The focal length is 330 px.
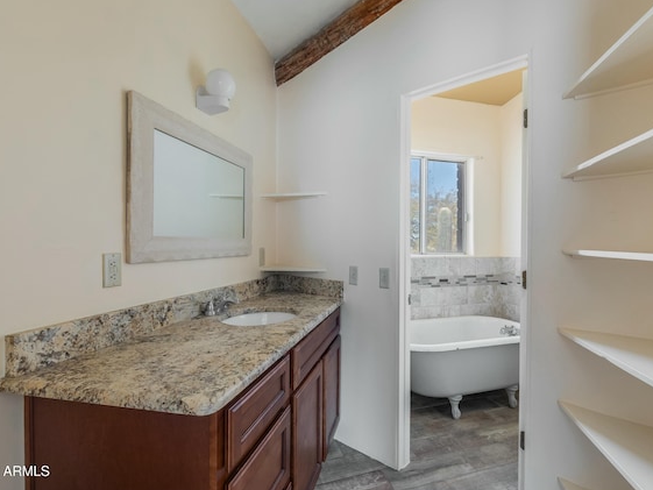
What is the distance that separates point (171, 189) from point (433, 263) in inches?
96.8

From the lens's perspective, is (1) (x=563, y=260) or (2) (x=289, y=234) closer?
(1) (x=563, y=260)

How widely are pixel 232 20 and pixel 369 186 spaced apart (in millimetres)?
1216

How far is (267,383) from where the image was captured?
3.52 feet

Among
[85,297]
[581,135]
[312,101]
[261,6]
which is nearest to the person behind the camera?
[85,297]

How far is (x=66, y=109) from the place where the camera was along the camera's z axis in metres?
1.00

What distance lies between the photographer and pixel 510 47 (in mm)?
1511

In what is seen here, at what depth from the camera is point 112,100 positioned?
1150 millimetres

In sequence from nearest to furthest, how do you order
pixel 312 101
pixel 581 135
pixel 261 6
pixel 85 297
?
pixel 85 297 → pixel 581 135 → pixel 261 6 → pixel 312 101

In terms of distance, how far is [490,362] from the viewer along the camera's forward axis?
241 cm

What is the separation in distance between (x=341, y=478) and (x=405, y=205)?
1.58 meters

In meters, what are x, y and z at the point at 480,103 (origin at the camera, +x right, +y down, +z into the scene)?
(1.57, -1.44, 3.24)

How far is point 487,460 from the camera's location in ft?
6.25

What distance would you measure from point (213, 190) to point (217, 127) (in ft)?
1.09

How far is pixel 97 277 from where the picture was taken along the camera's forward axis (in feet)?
3.64

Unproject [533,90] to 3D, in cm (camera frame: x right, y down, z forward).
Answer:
(94, -70, 143)

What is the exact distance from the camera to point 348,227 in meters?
2.09

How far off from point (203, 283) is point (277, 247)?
0.81 metres

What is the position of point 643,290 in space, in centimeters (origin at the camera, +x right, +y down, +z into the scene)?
(122, 17, 120)

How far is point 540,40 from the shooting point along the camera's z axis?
1406mm

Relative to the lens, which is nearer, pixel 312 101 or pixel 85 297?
pixel 85 297

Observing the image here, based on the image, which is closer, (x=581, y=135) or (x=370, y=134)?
(x=581, y=135)

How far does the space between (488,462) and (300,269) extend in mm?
1613
